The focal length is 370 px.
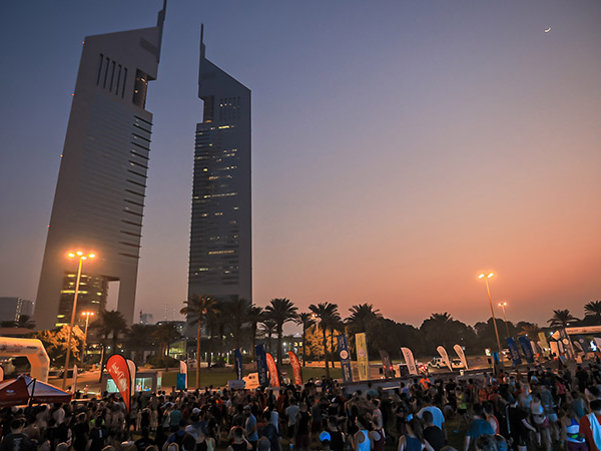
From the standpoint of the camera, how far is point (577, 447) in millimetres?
6777

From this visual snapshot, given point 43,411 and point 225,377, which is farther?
point 225,377

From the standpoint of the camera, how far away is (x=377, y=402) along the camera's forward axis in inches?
445

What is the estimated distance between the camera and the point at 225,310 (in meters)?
58.5

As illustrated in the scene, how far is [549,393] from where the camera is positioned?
10996mm

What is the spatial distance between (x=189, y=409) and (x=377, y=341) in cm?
6461

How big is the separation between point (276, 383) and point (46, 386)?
41.1 ft

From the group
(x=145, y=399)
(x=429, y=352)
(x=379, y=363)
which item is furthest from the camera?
(x=429, y=352)

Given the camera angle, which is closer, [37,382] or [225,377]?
[37,382]

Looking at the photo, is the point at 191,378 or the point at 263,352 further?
the point at 191,378

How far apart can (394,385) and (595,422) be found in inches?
758

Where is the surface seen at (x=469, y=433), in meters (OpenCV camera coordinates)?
(3.24, 4.01, 7.15)

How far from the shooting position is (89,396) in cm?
2525

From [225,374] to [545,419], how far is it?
45900mm

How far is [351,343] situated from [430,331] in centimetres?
2032

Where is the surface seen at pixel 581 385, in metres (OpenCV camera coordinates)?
(11.77, 6.75, 15.76)

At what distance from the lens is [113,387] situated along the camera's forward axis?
2476 cm

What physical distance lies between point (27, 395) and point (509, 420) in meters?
14.7

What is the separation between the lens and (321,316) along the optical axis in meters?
55.9

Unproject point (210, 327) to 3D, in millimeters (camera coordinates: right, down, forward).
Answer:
(-14843, 16989, 60466)

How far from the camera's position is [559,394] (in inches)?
543

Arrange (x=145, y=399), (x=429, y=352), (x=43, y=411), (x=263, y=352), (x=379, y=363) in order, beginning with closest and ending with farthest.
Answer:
(x=43, y=411), (x=145, y=399), (x=263, y=352), (x=379, y=363), (x=429, y=352)

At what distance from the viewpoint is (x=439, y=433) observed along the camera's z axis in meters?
6.50
